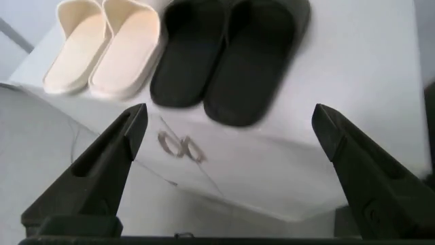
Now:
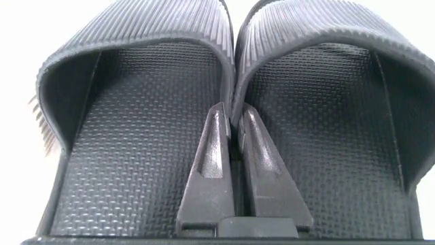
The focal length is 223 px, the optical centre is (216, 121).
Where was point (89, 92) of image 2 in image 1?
[174, 9]
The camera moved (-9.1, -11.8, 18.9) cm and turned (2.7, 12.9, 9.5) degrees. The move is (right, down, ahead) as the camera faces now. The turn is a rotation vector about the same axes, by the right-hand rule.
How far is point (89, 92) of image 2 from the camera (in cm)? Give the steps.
Same point in image 1: (174, 9)
Lens distortion: small
With the camera's turn undone = (174, 9) rotated by (-2.7, -12.9, -9.5) degrees = (102, 27)
Shift in y = 27 - 92 = -65 px
Pixels from centre = 27 - 121 = -94 px
Depth = (focal length * move down - pixels from centre * move ahead) / shift = (223 * (-11.8) - (-94) * 18.9) / (-65) = (-2631.4 - (-1776.6)) / (-65) = -854.8 / (-65) = 13.2 cm
